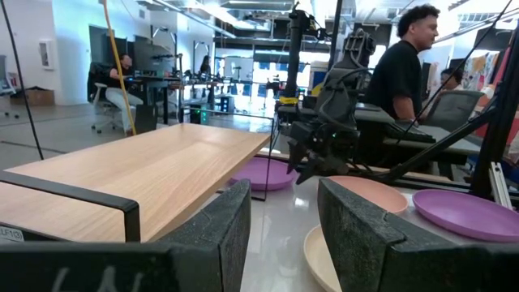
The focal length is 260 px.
[request] How far is the beige plate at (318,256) from the tool's pointing line, up or down, in the wrist camera image in mm? Roughly is fine.
[reply] 235 mm down
[request] left or right of the gripper, the beige plate?
[reply] Right
[request] how far forward along the approach axis is the beige plate relative to the finger tips
(in mm) Roughly is fine.
[reply] 223 mm
